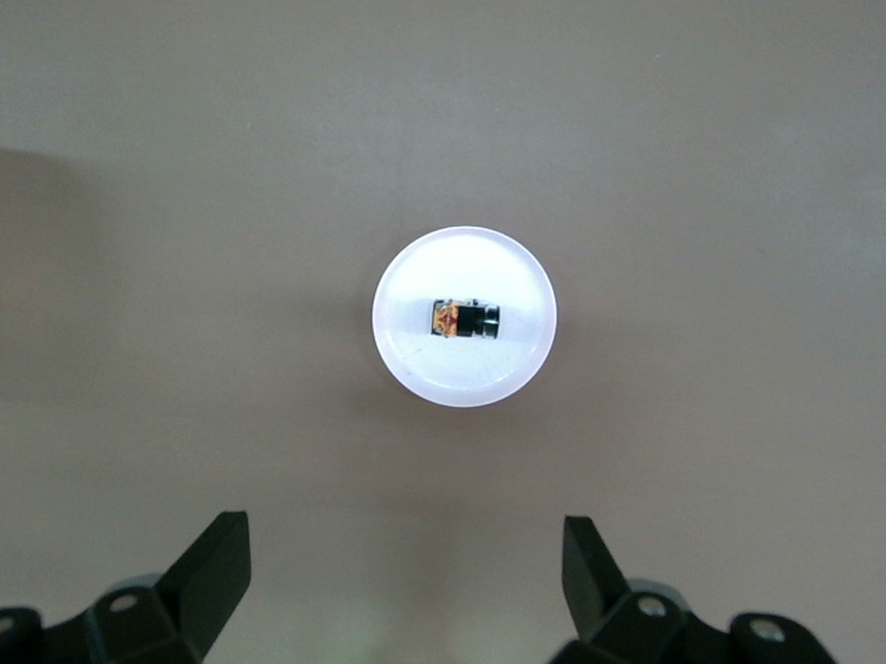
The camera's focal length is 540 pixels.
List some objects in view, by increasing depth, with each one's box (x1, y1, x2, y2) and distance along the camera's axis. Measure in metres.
black and orange battery: [431, 299, 500, 339]; 0.527 m
white round plate: [372, 227, 557, 407]; 0.541 m

